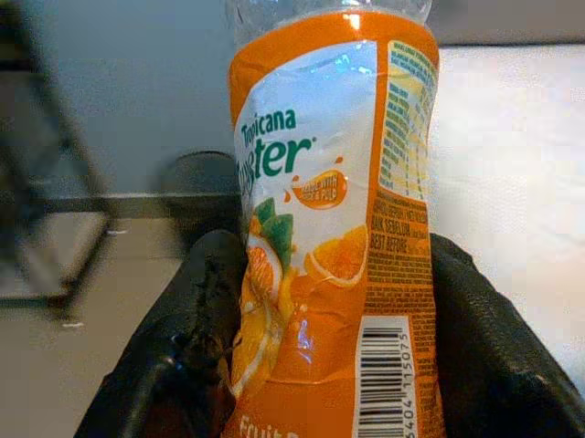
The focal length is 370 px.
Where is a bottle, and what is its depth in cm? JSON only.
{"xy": [333, 228], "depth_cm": 6.7}
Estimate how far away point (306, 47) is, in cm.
7.2
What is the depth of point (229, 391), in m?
0.065
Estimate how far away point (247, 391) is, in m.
0.066
